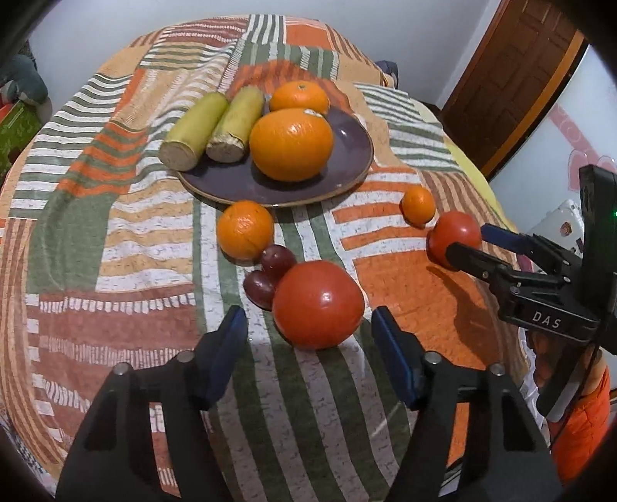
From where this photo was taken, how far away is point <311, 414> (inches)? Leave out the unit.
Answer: 3.7
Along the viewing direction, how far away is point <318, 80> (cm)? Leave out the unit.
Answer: 31.9
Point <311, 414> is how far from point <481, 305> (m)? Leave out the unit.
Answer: 0.165
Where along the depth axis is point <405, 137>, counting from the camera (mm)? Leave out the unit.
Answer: 277
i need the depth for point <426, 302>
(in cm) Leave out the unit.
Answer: 15.4
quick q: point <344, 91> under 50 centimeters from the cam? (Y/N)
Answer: Y.
